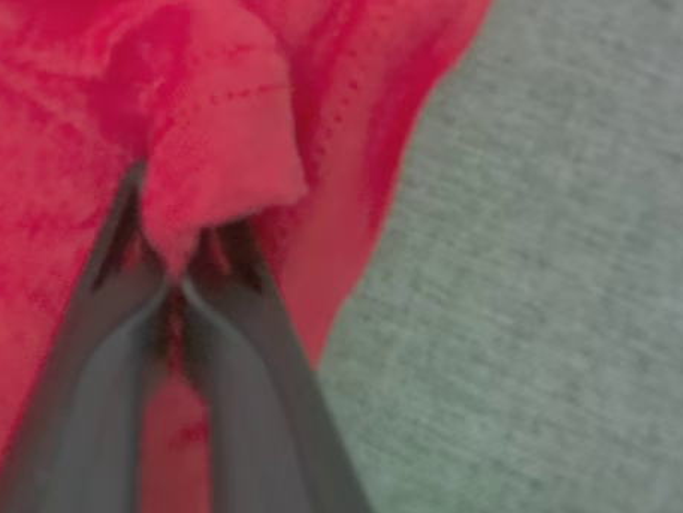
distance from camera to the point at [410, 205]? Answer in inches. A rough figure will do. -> Looks like 4 inches.
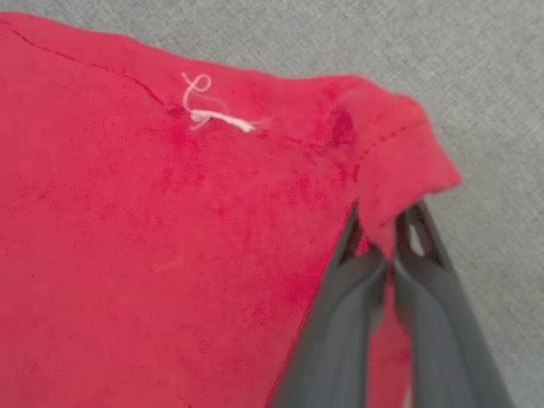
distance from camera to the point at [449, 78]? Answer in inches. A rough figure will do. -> Looks like 8 inches.
